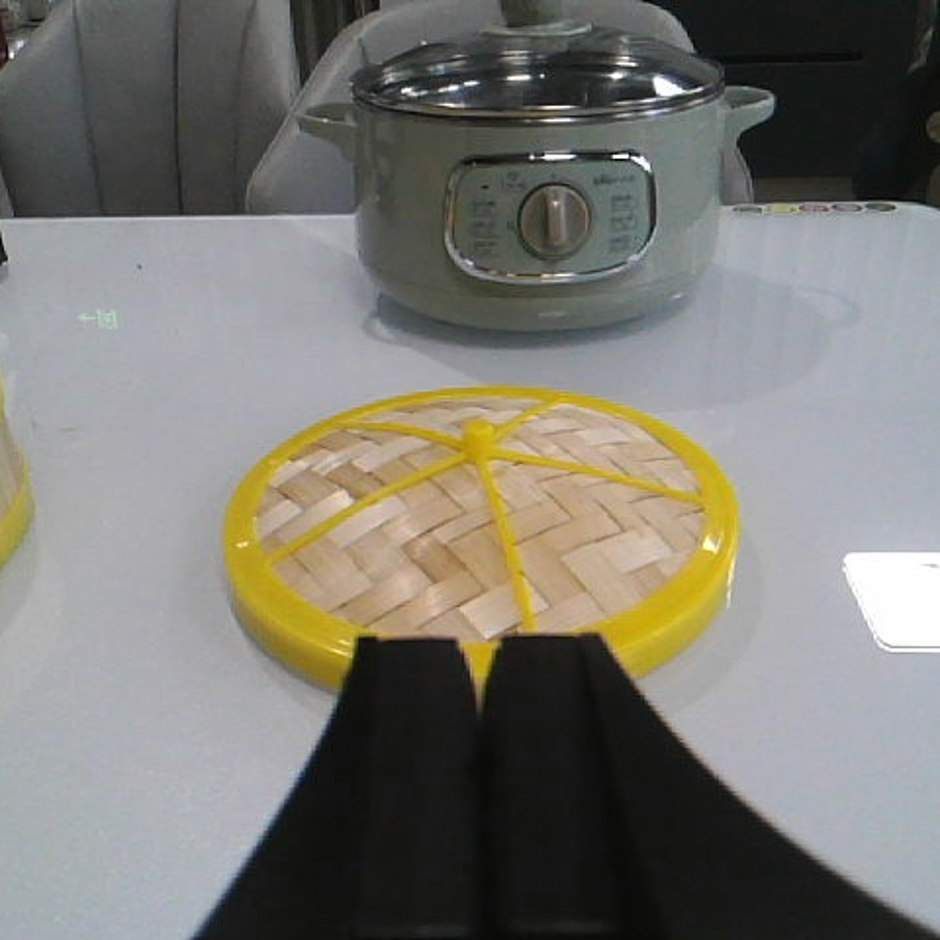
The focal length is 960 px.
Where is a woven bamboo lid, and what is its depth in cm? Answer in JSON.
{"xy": [478, 517], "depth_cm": 38.2}
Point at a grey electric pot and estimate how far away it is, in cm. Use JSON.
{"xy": [539, 161], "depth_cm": 53.5}
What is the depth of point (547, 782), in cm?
9.0
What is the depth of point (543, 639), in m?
0.12
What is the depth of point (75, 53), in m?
1.44
